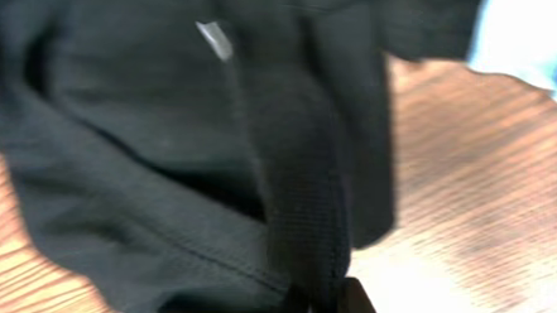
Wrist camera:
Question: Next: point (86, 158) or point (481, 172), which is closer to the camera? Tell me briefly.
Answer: The nearer one is point (481, 172).

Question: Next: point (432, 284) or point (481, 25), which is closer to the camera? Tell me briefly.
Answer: The nearer one is point (481, 25).

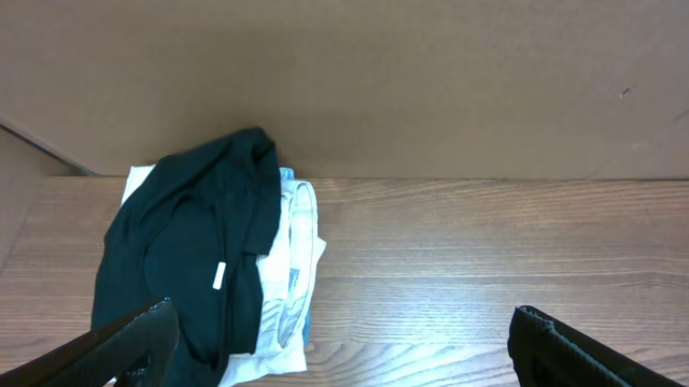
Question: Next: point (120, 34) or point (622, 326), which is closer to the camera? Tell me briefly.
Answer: The nearer one is point (120, 34).

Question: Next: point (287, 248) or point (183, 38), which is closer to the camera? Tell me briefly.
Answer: The nearer one is point (183, 38).

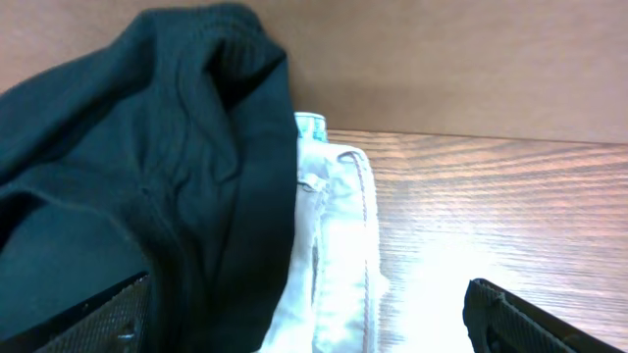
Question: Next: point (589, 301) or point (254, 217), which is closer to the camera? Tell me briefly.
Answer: The nearer one is point (254, 217).

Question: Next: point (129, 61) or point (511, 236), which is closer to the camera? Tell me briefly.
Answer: The nearer one is point (129, 61).

